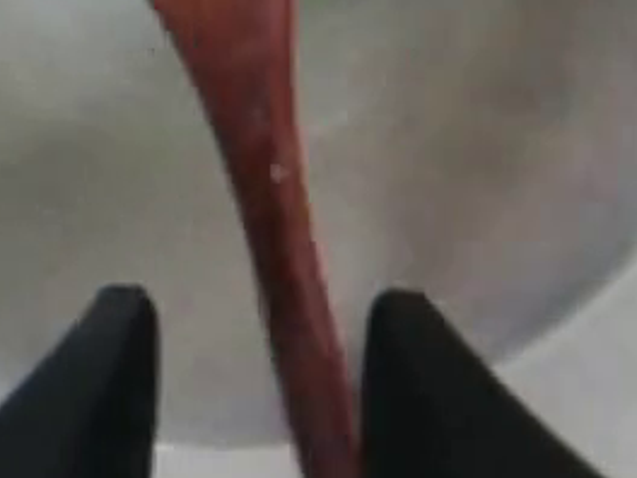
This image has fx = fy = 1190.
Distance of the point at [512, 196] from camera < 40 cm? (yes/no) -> yes
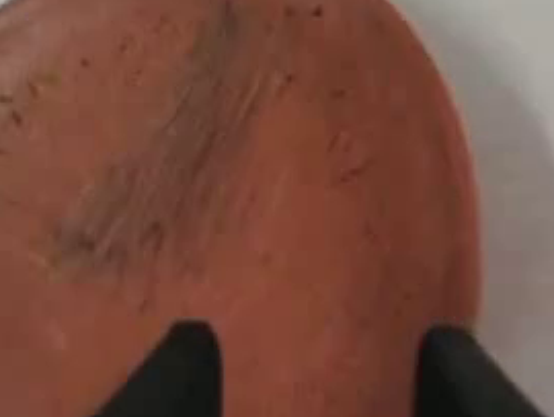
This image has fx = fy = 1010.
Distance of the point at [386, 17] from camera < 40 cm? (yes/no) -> yes
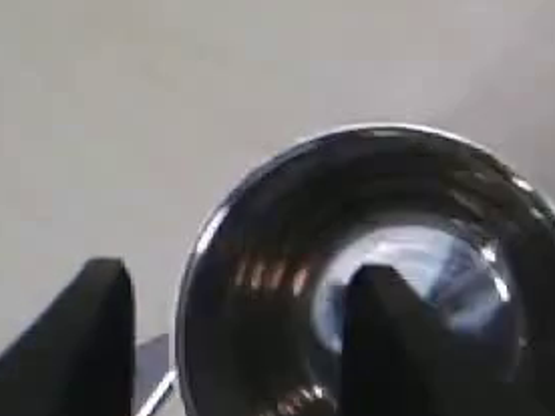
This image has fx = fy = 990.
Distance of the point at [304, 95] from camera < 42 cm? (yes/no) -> yes
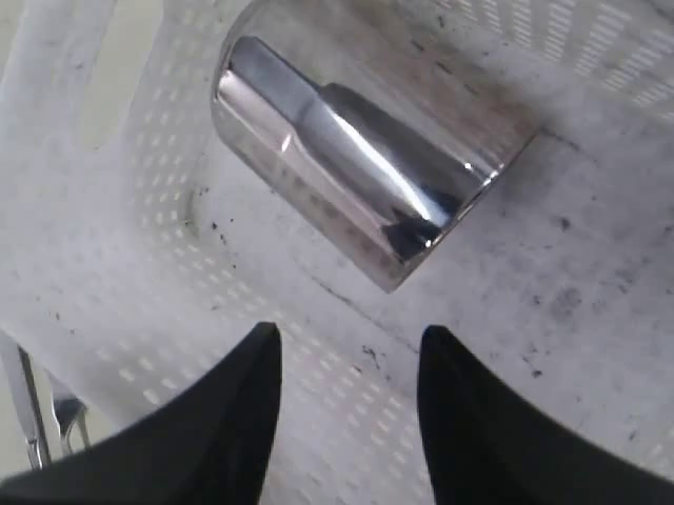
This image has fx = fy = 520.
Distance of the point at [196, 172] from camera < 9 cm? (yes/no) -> no
